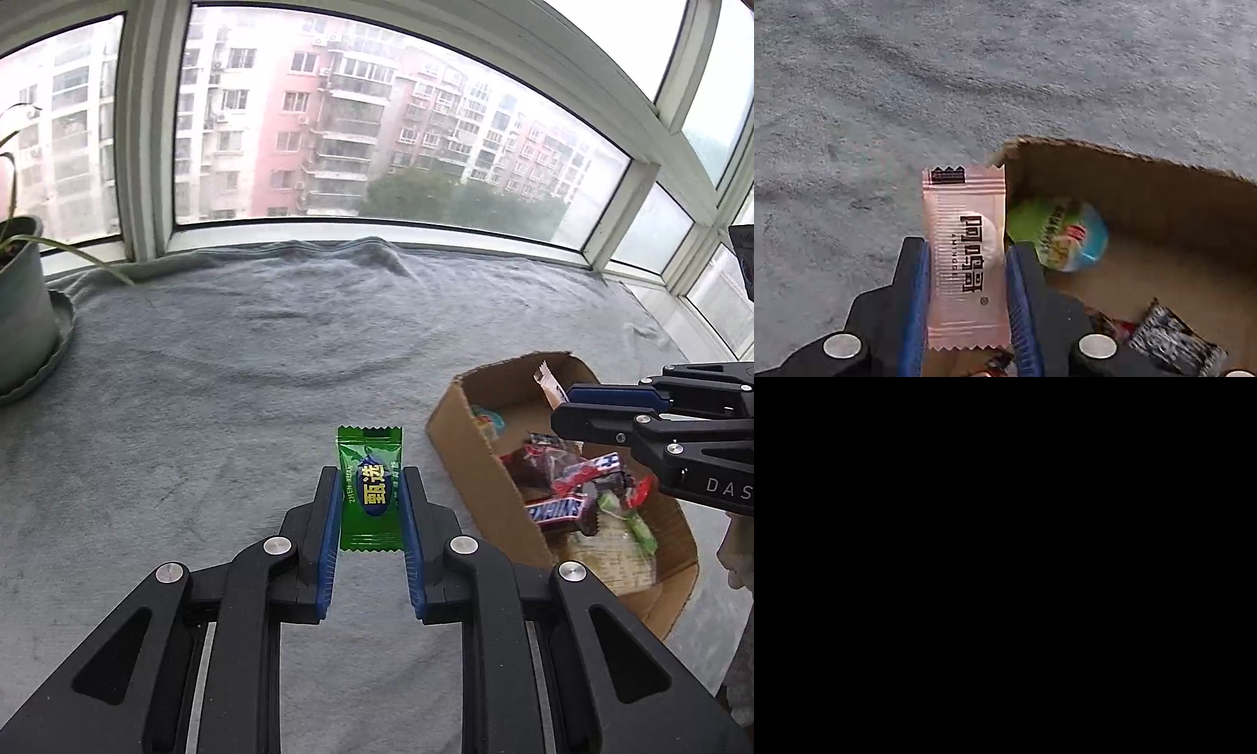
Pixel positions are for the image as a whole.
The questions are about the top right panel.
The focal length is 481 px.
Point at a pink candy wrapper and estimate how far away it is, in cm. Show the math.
Pixel: (964, 257)
Edges: (963, 167), (968, 349)
Span in the image = √((968 − 963)² + (349 − 167)²) = 182 px
Real span ≈ 5.0 cm
Distance from the camera = focal length × real span ÷ span in the image = 481 × 5.0 ÷ 182 = 13.2 cm
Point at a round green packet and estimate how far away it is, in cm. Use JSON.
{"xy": [1058, 233], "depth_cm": 22.1}
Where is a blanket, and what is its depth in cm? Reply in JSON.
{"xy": [1038, 31], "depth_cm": 33.0}
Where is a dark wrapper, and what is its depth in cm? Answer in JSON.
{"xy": [1178, 339], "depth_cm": 19.7}
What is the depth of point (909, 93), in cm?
30.9
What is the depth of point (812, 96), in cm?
31.5
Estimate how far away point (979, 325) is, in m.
0.120
